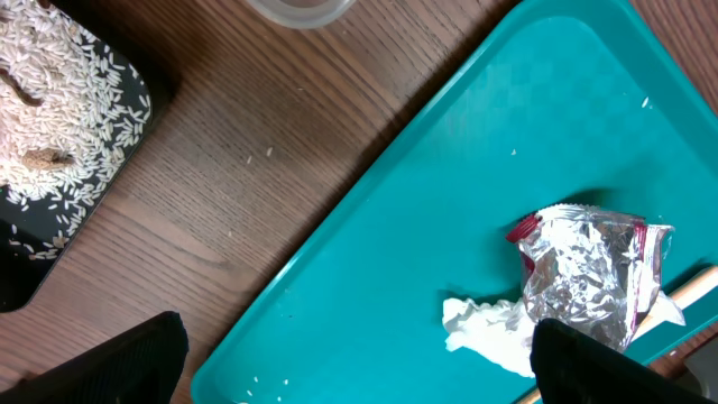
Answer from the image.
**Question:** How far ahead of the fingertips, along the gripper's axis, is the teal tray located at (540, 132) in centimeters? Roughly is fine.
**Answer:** About 15 cm

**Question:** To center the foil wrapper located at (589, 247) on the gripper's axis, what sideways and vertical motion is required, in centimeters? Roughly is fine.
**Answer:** Right 15 cm, then down 6 cm

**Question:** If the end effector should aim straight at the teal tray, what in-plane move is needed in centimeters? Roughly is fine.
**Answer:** Right 11 cm, then up 1 cm

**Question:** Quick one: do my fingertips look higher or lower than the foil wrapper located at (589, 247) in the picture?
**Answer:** Lower

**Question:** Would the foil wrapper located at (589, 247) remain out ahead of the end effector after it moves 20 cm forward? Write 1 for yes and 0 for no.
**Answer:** 0

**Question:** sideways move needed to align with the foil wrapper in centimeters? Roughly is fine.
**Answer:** Right 15 cm

